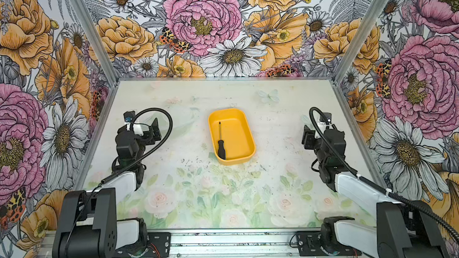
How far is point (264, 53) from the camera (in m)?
1.16
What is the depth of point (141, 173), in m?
0.70
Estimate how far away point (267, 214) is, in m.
0.82
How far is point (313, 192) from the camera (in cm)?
86.8
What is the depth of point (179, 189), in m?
0.87
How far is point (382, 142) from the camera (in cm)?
95.2
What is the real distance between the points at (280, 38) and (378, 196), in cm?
77.8
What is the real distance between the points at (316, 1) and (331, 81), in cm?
47.7
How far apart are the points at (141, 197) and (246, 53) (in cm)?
78.6
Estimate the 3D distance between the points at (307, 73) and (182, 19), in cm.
71.9
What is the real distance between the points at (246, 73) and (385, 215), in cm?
90.7
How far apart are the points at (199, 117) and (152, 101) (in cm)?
25.3
